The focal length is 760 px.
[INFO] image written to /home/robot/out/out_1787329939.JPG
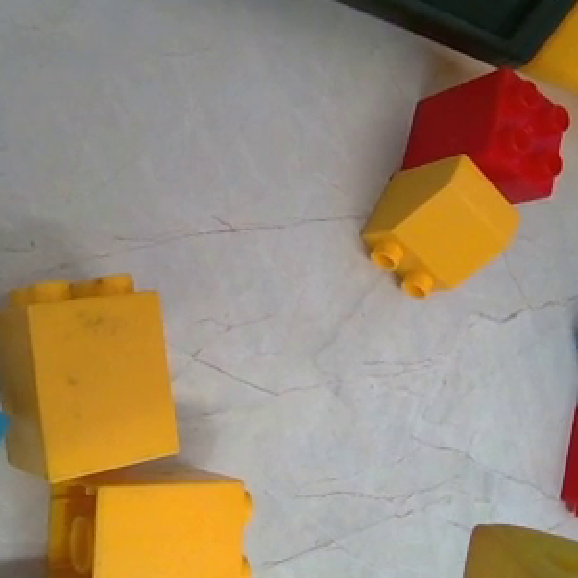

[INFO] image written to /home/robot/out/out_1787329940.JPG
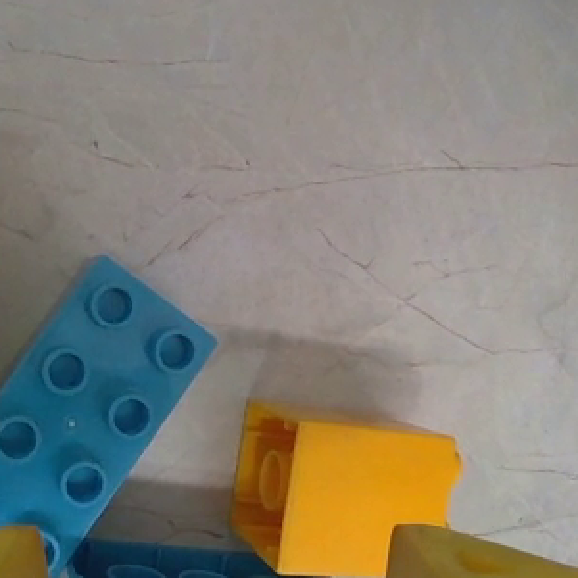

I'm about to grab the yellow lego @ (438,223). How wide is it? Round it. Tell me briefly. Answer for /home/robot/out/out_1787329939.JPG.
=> Just about 4 cm.
